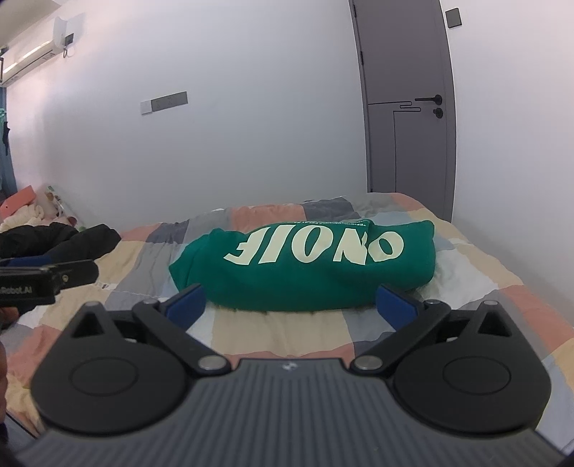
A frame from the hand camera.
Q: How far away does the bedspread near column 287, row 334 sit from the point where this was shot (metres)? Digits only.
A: 0.313
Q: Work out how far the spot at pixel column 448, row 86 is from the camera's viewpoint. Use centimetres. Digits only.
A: 90.2
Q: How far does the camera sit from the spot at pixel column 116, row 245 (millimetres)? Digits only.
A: 699
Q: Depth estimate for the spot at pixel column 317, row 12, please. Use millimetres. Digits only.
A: 1347
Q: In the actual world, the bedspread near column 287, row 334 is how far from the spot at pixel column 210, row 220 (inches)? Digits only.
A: 17.2
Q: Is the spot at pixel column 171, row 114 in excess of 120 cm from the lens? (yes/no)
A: Yes
